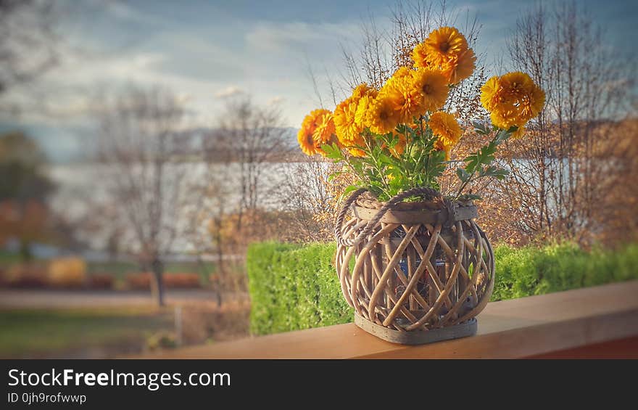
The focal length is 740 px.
Measured from the camera, the flower bouquet is 0.975 m away.
Depth-wise, of the rope handle on basket at (380, 211) and point (612, 168), the nearer is the rope handle on basket at (380, 211).
Seen from the camera, the wicker basket at (413, 266) lies at a depth of 0.988 m.
Of point (245, 168) and point (510, 262), the camera is farther from point (510, 262).
